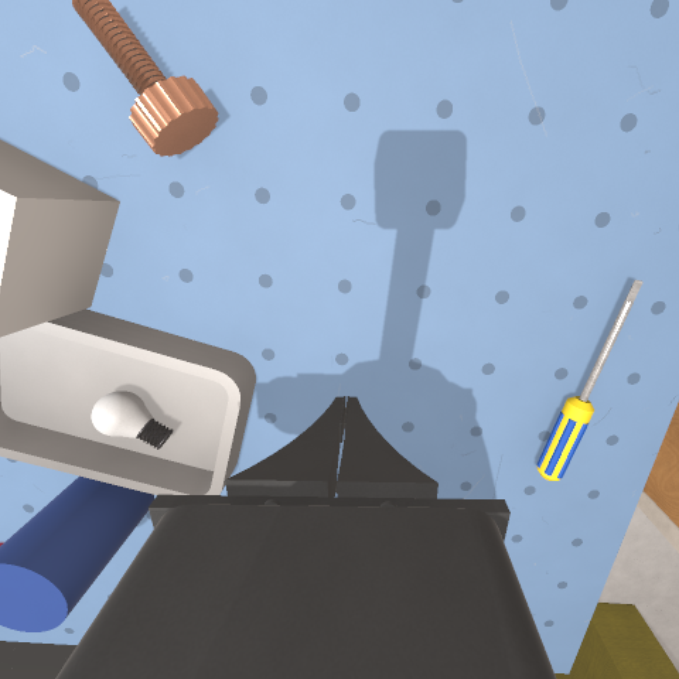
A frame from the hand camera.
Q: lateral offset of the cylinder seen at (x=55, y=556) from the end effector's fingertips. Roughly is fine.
127 mm to the left
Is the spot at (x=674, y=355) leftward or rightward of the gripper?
Right
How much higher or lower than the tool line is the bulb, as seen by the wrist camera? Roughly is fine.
5 mm down
